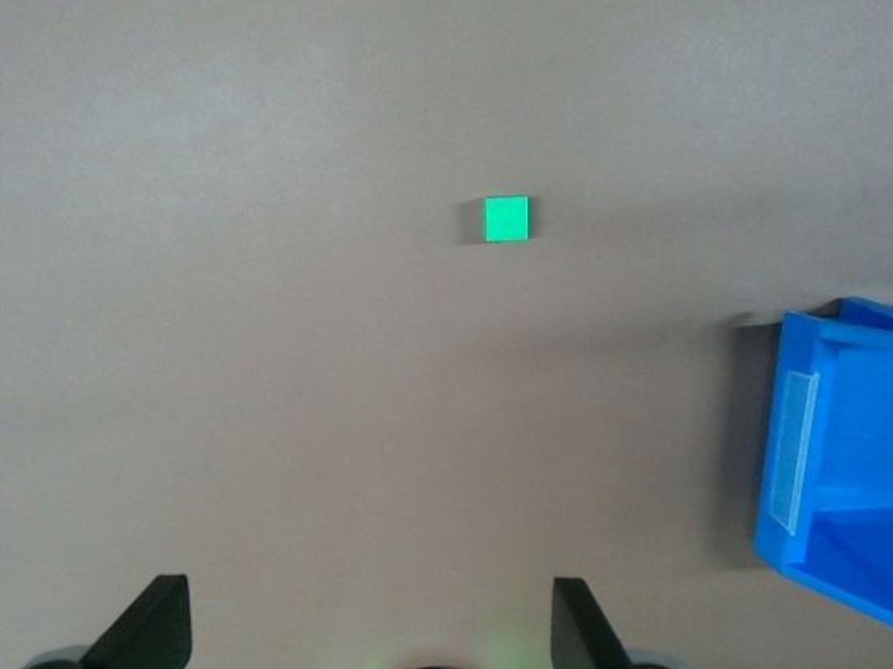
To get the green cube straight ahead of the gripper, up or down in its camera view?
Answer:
up
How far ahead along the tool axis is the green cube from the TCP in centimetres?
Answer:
35.9cm
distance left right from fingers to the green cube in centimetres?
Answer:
right: 8.9cm
